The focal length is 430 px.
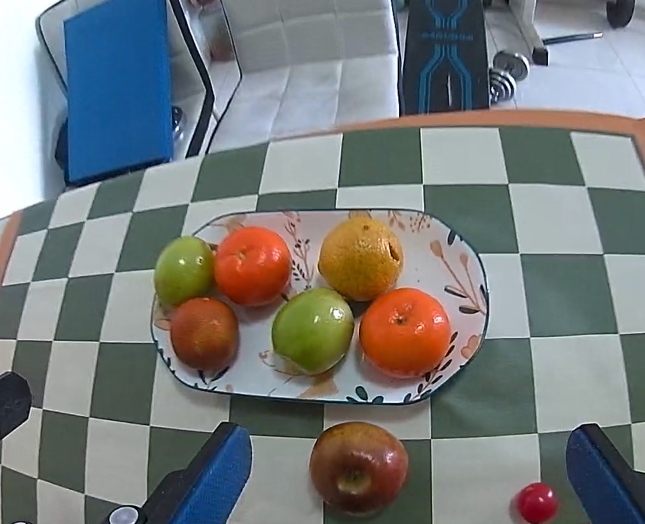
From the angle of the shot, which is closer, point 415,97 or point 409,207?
point 409,207

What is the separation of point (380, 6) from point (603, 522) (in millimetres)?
1024

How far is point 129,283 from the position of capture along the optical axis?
41.5 centimetres

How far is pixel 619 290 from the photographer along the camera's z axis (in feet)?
0.979

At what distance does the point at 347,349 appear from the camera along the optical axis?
0.982 feet

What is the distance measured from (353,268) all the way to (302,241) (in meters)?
0.088

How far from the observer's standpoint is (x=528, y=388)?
283 mm

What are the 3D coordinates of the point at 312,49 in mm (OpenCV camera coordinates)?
(-46, -528, 973)

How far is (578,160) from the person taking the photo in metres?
0.367

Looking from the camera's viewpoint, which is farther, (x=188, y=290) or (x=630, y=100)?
(x=630, y=100)

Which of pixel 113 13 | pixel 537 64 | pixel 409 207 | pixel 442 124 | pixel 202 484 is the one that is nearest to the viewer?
pixel 202 484

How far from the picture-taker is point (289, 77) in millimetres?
998

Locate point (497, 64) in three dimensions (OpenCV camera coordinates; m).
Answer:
(0.622, -0.778, 1.409)

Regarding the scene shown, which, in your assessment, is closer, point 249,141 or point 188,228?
point 188,228

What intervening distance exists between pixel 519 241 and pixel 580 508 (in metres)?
0.228

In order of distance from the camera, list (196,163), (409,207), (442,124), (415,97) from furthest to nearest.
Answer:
(415,97) > (196,163) > (442,124) > (409,207)

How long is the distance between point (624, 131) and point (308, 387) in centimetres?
42.5

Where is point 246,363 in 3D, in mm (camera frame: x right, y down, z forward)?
(-62, 79, 334)

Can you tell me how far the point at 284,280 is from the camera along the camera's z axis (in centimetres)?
33.4

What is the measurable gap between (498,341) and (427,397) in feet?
0.265

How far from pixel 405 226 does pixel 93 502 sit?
0.385 meters

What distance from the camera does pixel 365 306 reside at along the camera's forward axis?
1.036 feet

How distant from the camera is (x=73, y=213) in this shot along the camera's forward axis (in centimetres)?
49.4
